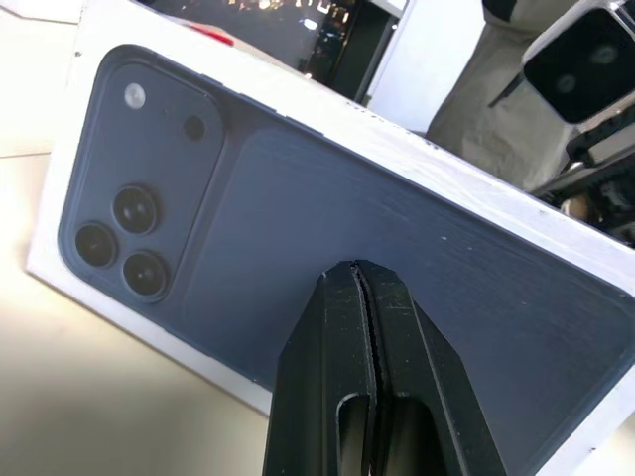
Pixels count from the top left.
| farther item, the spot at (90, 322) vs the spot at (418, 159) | The spot at (90, 322). |
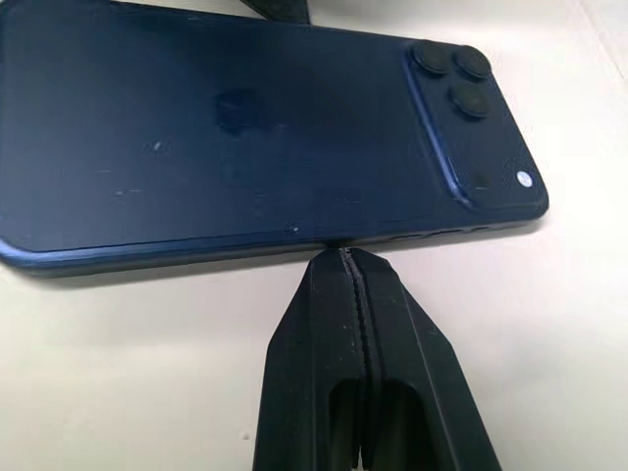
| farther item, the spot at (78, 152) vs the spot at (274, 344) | The spot at (78, 152). |
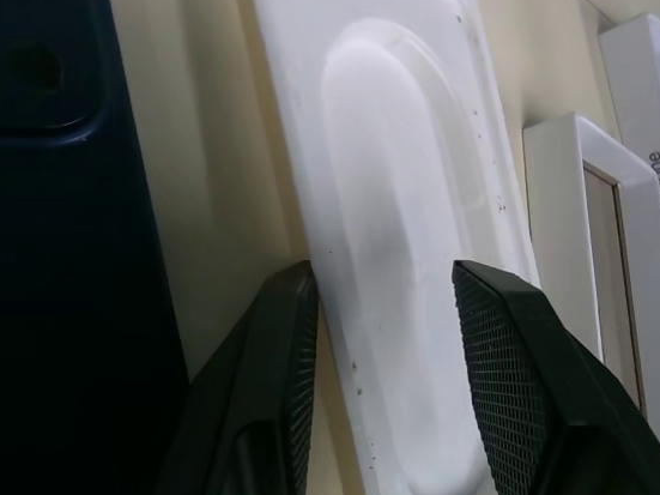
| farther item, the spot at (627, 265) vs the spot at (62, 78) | The spot at (627, 265). |
